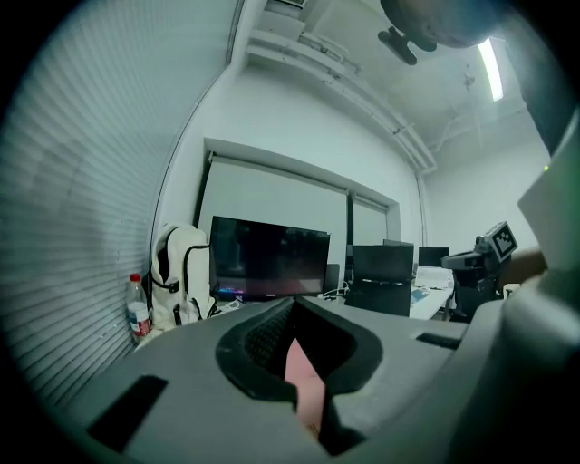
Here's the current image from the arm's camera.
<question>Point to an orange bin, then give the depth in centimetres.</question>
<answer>I can't spot any orange bin.</answer>
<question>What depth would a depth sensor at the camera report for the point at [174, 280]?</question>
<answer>34.7 centimetres.</answer>
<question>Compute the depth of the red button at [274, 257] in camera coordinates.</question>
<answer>I don't see a red button.</answer>
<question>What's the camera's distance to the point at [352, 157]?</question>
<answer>127.5 centimetres.</answer>
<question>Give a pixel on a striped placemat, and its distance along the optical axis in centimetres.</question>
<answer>This photo doesn't show any striped placemat.</answer>
